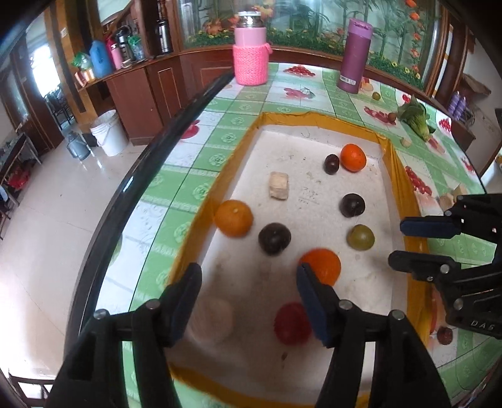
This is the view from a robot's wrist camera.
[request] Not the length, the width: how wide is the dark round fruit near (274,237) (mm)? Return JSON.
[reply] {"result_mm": 26}
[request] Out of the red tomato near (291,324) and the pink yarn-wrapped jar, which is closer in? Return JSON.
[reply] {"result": "red tomato"}
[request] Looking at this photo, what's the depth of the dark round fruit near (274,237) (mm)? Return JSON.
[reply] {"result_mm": 150}
